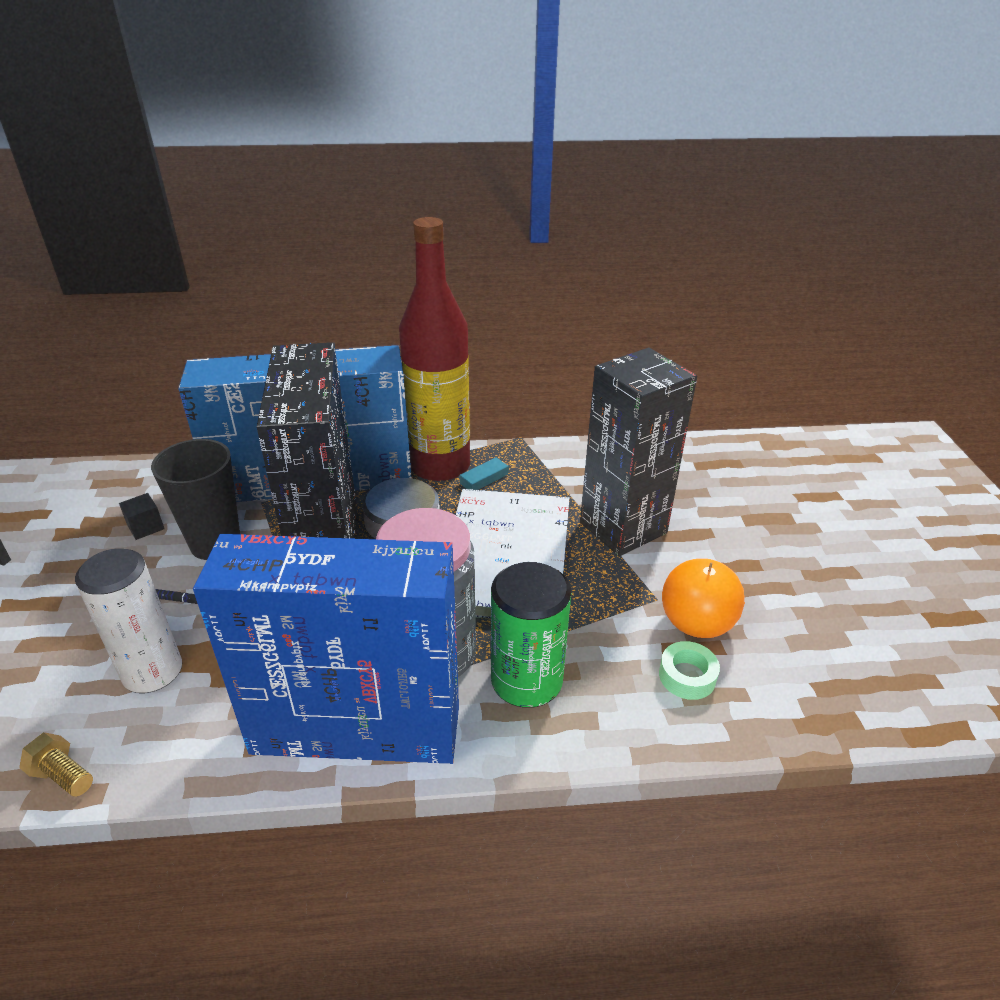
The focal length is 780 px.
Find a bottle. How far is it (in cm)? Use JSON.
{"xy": [435, 364], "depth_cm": 84.7}
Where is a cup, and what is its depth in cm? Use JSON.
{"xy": [202, 497], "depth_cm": 77.3}
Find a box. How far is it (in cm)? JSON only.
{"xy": [336, 645], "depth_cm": 55.7}
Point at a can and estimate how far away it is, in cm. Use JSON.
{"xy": [129, 619], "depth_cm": 63.9}
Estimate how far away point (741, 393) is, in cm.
242.7
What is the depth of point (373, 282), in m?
3.065
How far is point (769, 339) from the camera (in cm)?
271.4
